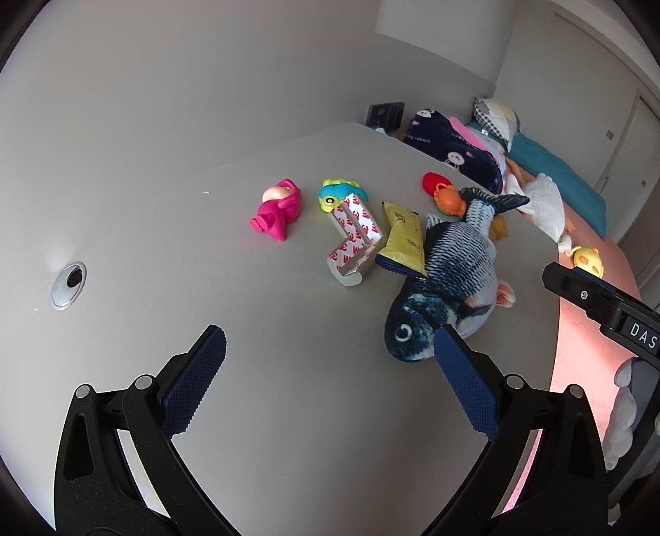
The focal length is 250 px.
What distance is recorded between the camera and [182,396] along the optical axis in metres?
0.066

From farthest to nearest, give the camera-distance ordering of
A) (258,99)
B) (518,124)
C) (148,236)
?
(518,124), (258,99), (148,236)

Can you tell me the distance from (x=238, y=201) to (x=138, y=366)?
206mm

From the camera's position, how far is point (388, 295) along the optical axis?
22.3cm

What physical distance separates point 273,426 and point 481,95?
2.137 meters

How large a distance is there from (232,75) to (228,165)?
5.20 inches

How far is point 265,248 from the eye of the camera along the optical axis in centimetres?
23.8

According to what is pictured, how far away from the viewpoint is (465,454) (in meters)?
0.135

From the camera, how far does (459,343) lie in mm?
88

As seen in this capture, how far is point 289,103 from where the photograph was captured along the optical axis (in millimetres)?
339

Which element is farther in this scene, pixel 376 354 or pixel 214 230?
pixel 214 230

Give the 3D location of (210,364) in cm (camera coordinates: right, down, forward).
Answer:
(-4.9, 4.1, 8.9)

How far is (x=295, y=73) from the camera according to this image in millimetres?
302

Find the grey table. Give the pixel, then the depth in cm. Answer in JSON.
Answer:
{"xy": [165, 230], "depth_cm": 23.5}

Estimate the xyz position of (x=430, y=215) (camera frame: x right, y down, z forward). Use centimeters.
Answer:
(11.2, -5.3, 27.0)

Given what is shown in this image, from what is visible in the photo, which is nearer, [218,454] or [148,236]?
[218,454]

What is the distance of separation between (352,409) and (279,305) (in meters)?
0.100

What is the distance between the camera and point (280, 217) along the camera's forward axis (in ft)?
0.769
